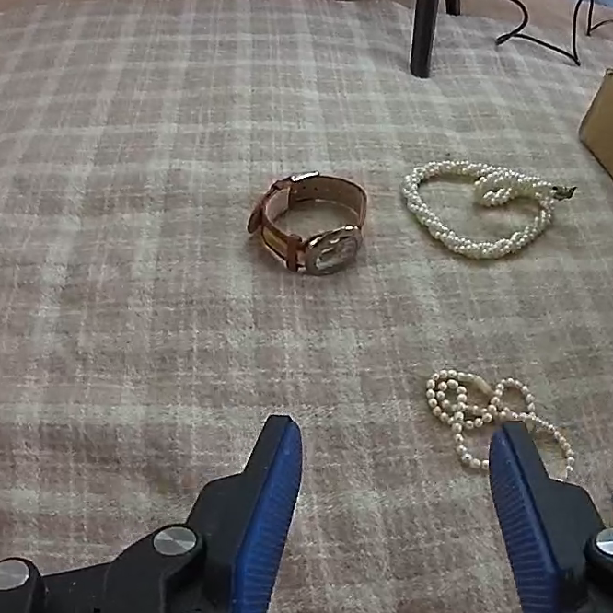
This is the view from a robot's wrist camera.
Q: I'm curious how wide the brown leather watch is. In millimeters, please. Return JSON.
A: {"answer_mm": 59}
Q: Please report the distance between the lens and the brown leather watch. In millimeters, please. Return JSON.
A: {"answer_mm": 282}
